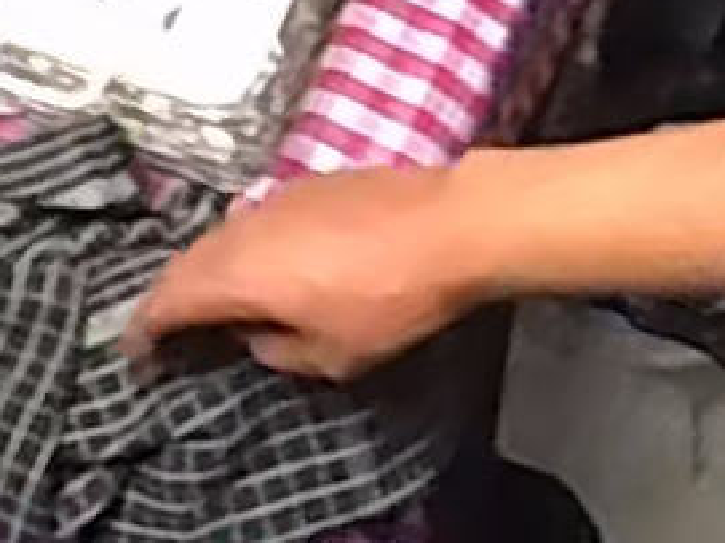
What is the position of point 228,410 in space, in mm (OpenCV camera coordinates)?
(-55, 56, 729)

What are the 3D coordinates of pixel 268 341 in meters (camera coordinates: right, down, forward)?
(-0.037, 0.027, 0.697)

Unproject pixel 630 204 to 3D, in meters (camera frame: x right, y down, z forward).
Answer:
(0.087, -0.022, 0.591)

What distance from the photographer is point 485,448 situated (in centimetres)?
156.5

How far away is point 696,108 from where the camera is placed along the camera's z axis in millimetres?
1538

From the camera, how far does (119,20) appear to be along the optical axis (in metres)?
0.853

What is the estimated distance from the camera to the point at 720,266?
0.581 m

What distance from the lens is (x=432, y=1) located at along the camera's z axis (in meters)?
0.850

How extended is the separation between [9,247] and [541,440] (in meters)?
0.871

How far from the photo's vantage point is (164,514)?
75.3 cm

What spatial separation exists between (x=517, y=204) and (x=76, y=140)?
0.793ft

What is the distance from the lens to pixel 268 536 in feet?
2.465

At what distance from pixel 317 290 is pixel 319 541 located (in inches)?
6.10

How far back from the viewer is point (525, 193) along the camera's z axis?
0.611m

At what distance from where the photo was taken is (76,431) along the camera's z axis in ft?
2.436
